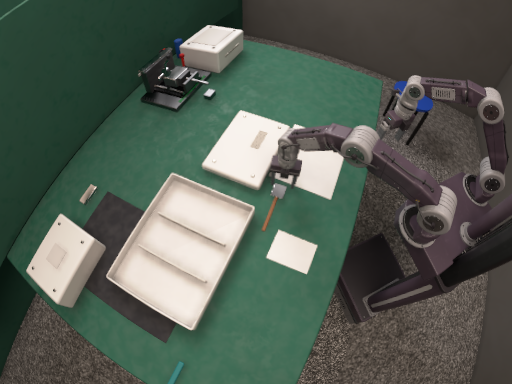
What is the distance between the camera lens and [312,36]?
9.190 ft

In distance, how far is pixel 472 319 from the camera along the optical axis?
1396mm

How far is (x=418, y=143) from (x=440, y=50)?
3.906ft

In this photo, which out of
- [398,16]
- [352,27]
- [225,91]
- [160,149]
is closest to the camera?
[160,149]

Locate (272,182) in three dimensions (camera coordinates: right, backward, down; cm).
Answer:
(6.7, -106.5, -3.8)

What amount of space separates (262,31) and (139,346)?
3500 mm

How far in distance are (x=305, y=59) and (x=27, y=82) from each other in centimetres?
159.8

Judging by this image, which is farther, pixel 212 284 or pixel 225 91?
pixel 225 91

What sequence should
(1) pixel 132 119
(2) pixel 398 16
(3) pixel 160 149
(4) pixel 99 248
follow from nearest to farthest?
(4) pixel 99 248
(3) pixel 160 149
(1) pixel 132 119
(2) pixel 398 16

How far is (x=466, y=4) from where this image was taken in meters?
1.570

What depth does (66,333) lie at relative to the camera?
4.369 ft

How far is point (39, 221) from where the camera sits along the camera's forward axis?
3.192 ft

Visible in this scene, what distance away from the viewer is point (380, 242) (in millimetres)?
1488

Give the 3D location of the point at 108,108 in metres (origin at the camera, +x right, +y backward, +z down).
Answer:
(-0.836, -1.290, -0.473)

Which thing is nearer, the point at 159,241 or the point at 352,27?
the point at 159,241

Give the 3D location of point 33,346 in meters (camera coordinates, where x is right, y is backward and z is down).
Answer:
(-1.658, -1.231, 1.151)

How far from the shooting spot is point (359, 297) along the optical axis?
1.323m

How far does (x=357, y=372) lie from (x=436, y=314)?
725mm

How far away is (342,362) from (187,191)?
1.357 m

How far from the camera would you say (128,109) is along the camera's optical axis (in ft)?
4.371

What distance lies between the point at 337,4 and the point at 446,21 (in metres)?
1.223

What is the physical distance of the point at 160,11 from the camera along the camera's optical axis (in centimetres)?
128.7

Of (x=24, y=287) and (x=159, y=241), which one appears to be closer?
(x=159, y=241)
